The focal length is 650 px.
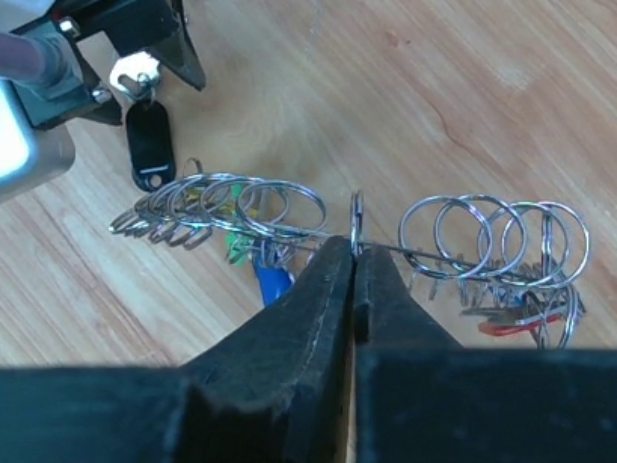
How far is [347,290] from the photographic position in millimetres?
116

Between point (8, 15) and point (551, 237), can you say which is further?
point (551, 237)

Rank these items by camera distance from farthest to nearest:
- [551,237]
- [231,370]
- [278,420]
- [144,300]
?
[144,300] → [551,237] → [231,370] → [278,420]

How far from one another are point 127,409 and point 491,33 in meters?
0.333

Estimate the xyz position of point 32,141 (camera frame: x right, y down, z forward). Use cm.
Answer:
(-6.7, -2.3, 16.6)

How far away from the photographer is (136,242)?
13.37 inches

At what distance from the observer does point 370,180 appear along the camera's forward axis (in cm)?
33.0

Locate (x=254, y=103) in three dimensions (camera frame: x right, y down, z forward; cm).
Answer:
(-2.8, -6.7, 33.9)

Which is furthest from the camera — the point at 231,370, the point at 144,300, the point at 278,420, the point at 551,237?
the point at 144,300

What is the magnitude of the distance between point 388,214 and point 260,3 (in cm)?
13.2

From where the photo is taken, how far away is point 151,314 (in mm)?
335

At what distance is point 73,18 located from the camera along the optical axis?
209mm

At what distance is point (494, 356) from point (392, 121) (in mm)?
306

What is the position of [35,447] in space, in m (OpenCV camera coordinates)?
(-0.013, 0.010, 0.034)

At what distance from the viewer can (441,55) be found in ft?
1.087

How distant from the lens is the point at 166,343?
334mm

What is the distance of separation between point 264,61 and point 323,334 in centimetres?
26.9

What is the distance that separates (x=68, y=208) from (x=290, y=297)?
261 millimetres

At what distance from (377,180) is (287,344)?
0.246 m

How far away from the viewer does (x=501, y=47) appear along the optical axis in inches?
12.93

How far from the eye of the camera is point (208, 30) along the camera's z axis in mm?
344

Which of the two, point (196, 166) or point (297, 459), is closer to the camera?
point (297, 459)

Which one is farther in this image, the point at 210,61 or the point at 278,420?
the point at 210,61
